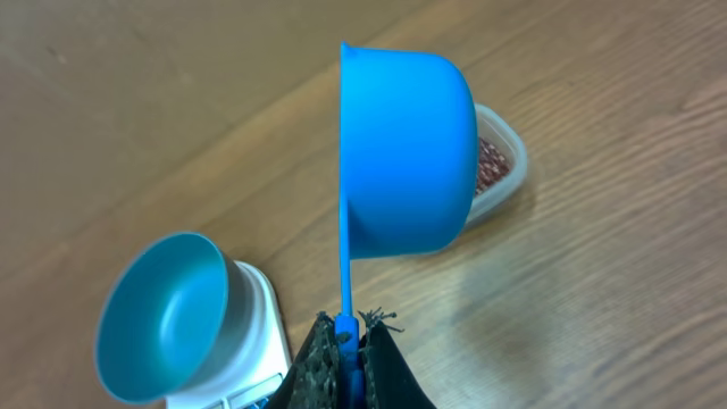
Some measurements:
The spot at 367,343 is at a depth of 8 cm.
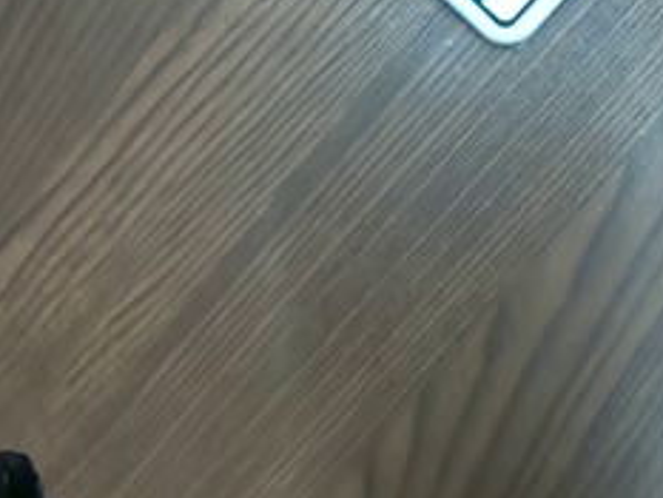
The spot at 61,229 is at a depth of 39 cm.
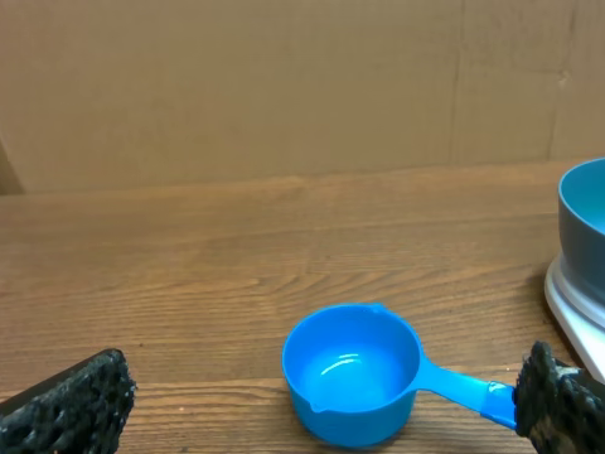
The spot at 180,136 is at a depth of 61 cm.
